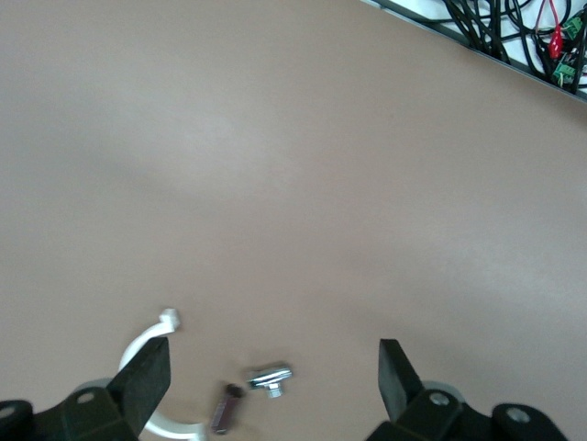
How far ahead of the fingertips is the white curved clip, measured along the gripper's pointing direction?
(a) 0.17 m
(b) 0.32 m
(b)
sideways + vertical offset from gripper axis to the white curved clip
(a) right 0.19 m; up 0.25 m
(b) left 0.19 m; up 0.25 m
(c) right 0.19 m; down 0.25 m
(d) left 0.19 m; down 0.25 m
(d)
